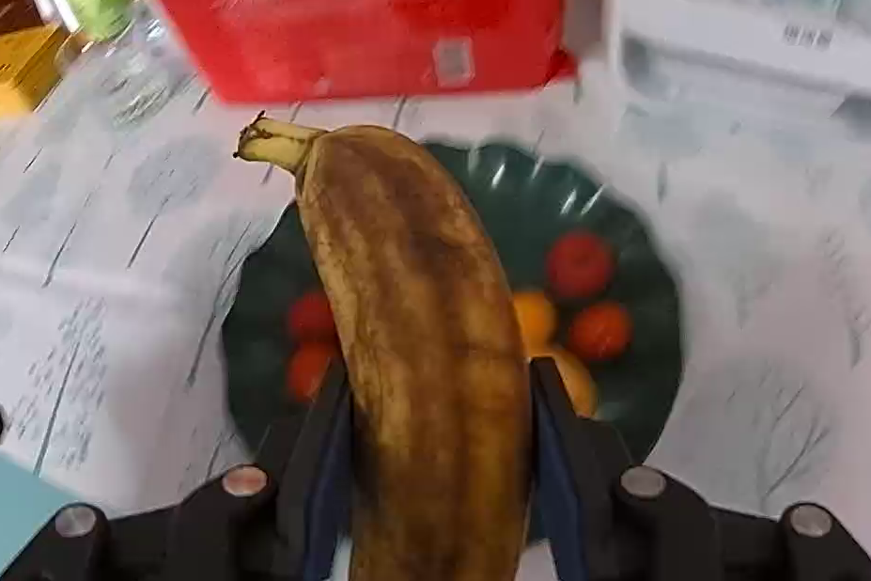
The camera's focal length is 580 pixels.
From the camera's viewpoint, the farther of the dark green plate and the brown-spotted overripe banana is the dark green plate.
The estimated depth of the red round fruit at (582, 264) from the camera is 11 inches.
